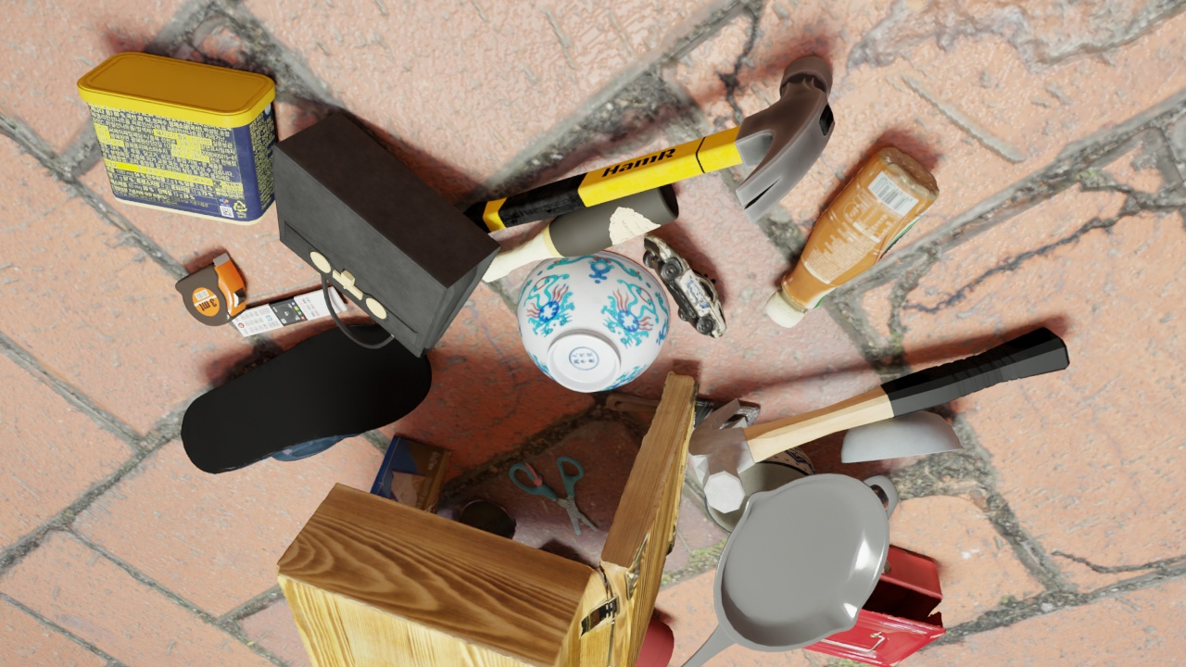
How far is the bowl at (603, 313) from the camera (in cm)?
76.8
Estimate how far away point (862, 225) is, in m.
0.66
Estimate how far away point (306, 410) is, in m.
0.83
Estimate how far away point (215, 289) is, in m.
0.80
